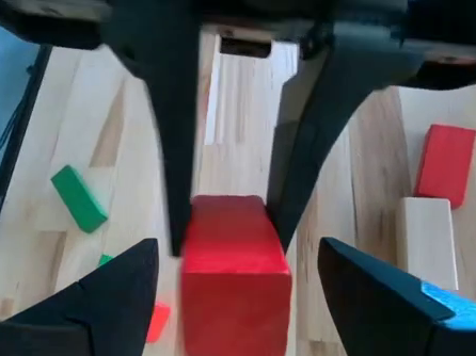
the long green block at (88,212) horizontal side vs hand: left
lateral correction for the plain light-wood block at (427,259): right
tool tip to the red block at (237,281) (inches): 0.8
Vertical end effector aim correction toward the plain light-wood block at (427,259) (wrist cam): down
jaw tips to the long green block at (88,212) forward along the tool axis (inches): 8.1
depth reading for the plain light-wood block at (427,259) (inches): 8.9
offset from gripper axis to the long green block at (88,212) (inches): left 5.0, down 3.0
